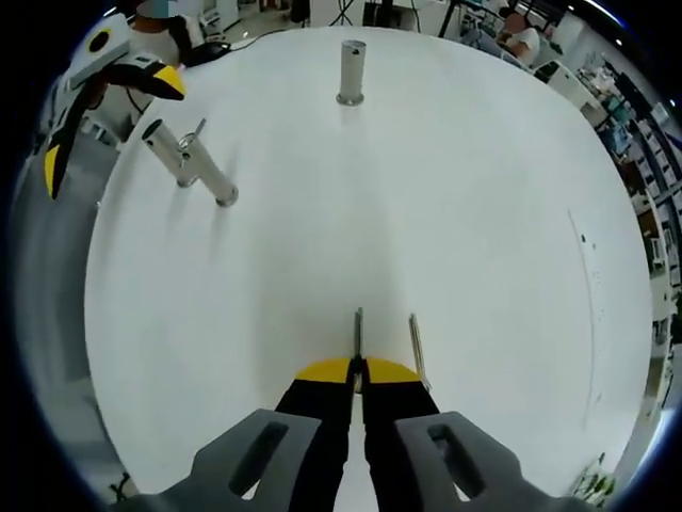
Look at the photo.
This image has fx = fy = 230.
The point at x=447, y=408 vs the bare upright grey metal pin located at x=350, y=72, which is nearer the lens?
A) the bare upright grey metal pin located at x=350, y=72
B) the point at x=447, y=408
B
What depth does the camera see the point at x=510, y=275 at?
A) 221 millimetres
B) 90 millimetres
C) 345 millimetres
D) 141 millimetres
D
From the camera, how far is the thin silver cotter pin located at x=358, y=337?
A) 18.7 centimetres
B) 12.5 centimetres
B
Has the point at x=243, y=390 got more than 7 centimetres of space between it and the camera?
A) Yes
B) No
A
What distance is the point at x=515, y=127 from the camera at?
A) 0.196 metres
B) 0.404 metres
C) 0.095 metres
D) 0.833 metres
A
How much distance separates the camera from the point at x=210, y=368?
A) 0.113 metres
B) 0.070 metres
A
